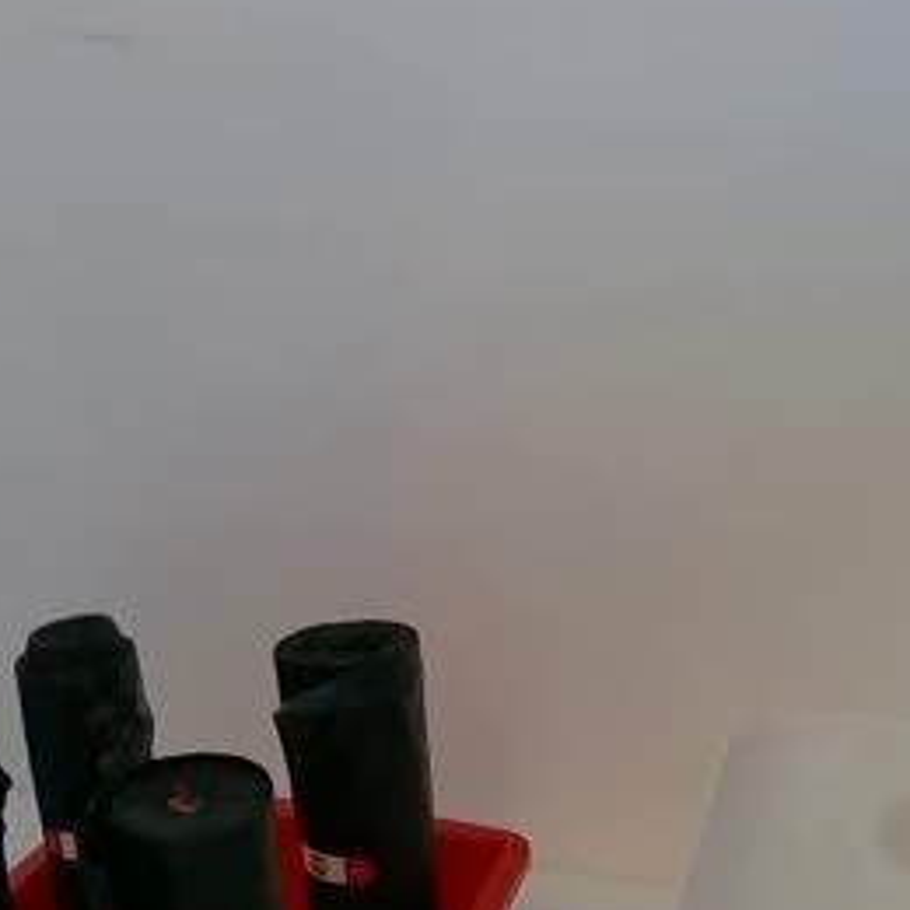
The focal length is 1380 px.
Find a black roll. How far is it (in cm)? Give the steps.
Location: (351, 684)
Opposite edges: (305, 852), (430, 842)
Span in pixels = √((430 - 305)² + (852 - 842)²) = 125 px
Physical span ≈ 4.1 cm
Distance = focal length · physical span / span in pixels = 1380 · 4.1 / 125 = 45.3 cm
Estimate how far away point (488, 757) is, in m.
0.611
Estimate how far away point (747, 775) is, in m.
0.491
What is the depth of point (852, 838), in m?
0.503
